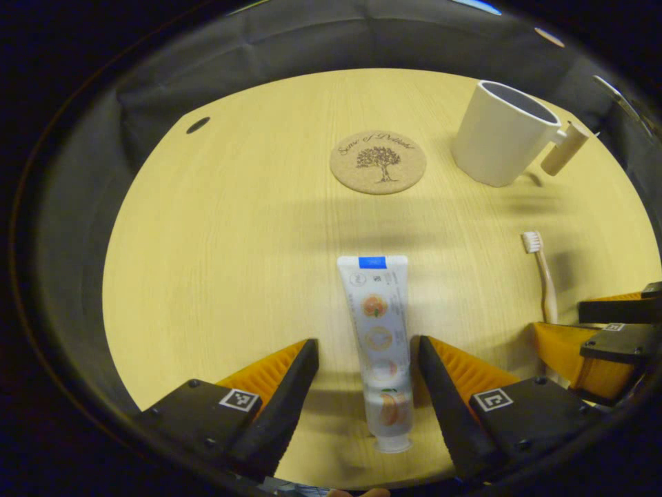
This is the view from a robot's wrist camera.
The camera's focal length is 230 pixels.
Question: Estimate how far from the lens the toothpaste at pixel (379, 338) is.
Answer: The camera is 5.3 in from the toothpaste at pixel (379, 338).

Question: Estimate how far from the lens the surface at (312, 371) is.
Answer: The camera is 5.1 in from the surface at (312, 371).

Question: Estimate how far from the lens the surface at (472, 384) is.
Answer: The camera is 2.8 in from the surface at (472, 384).

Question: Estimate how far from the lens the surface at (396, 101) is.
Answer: The camera is 10.2 in from the surface at (396, 101).

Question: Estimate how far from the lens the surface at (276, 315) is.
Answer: The camera is 6.7 in from the surface at (276, 315).

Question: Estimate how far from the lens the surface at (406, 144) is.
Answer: The camera is 8.3 in from the surface at (406, 144).

